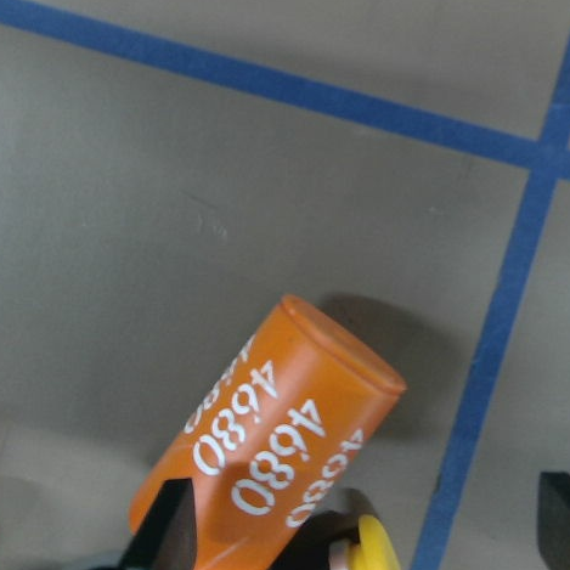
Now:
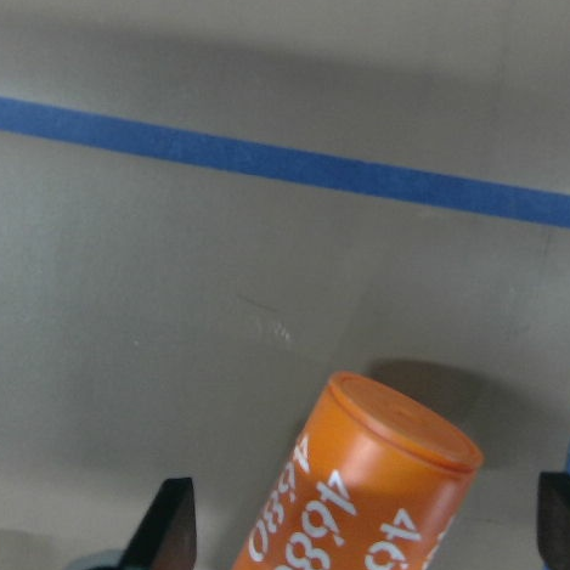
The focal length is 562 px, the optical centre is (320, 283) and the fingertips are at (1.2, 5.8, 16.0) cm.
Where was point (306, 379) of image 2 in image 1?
[240, 281]
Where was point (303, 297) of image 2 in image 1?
[243, 198]
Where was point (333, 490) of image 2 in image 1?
[263, 376]
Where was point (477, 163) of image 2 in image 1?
[410, 91]
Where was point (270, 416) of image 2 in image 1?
[207, 315]
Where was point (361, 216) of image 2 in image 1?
[302, 130]
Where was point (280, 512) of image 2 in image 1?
[216, 393]
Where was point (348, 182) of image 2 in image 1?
[292, 97]
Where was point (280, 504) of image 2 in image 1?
[217, 388]
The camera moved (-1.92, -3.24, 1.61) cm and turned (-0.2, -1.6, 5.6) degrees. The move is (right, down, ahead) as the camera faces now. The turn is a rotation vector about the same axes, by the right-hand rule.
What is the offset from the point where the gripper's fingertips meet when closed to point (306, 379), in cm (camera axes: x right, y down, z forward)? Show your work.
In image 1: (240, 281)
Lens distortion: small
Corrected for the turn = (240, 281) rotated by (0.2, 1.6, -5.6) degrees = (256, 286)
Disparity in y = 286 - 379 = -93 px
Pixels from centre = 286 - 283 = 3 px
Depth = (focal length * move down - pixels from centre * move ahead) / disparity = (562 * (-3.24) - 3 * 1.61) / (-93) = (-1820.88 - 4.83) / (-93) = -1825.71 / (-93) = 19.6 cm
Right of the camera = (x - centre x) * depth / focal length = (306 - 320) * 19.6 / 562 = -0.5 cm
Down from the camera = (y - centre y) * depth / focal length = (379 - 283) * 19.6 / 562 = 3.3 cm
From the fingertips = (right, down, depth) - fingertips = (-0.5, 3.3, 19.6) - (1.2, 5.8, 16.0) = (-1.7, -2.5, 3.6) cm
Would closing now pinch that exact spot? no
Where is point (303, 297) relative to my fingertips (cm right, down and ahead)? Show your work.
In image 1: (243, 198)
Lens distortion: small
Corrected for the turn = (243, 198) rotated by (0.2, 1.6, -5.6) degrees = (251, 203)
Disparity in y = 203 - 297 = -94 px
Pixels from centre = 203 - 283 = -80 px
Depth = (focal length * move down - pixels from centre * move ahead) / disparity = (562 * (-3.24) - (-80) * 1.61) / (-94) = (-1820.88 - (-128.8)) / (-94) = -1692.08 / (-94) = 18.0 cm
Right of the camera = (x - centre x) * depth / focal length = (303 - 320) * 18.0 / 562 = -0.5 cm
Down from the camera = (y - centre y) * depth / focal length = (297 - 283) * 18.0 / 562 = 0.4 cm
From the fingertips = (right, down, depth) - fingertips = (-0.5, 0.4, 18.0) - (1.2, 5.8, 16.0) = (-1.7, -5.4, 2.0) cm
Would closing now pinch that exact spot? no
